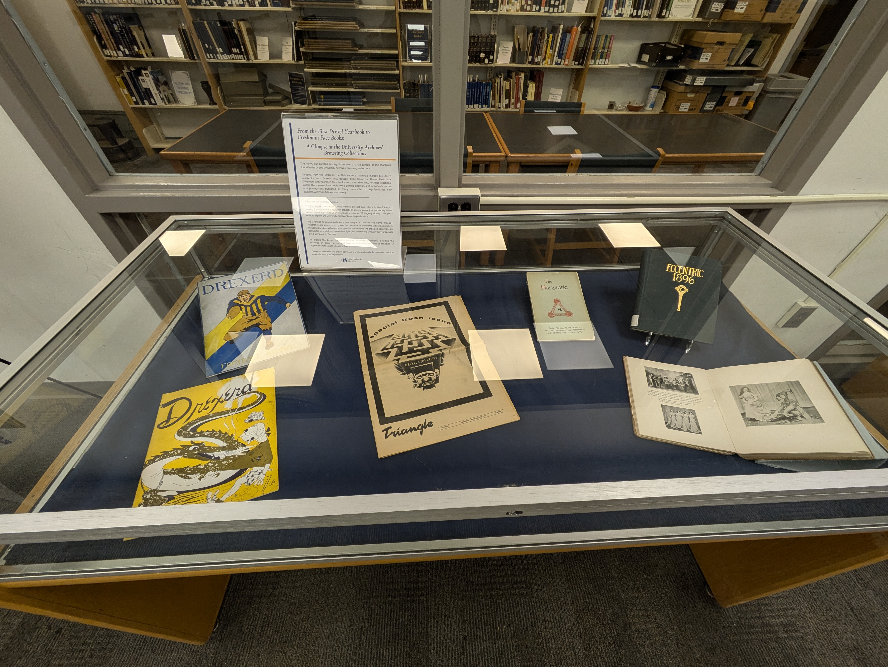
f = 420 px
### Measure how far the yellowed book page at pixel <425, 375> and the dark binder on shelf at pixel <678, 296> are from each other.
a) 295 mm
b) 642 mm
b)

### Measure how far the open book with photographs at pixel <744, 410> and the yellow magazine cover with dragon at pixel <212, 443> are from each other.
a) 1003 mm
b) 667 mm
a)

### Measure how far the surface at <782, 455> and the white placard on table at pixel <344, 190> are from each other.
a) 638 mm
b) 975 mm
b)

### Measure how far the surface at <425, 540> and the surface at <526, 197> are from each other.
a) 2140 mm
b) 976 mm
b)

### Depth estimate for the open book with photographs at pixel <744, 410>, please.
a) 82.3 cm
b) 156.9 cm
a)

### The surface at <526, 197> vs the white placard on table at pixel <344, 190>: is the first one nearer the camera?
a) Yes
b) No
b)

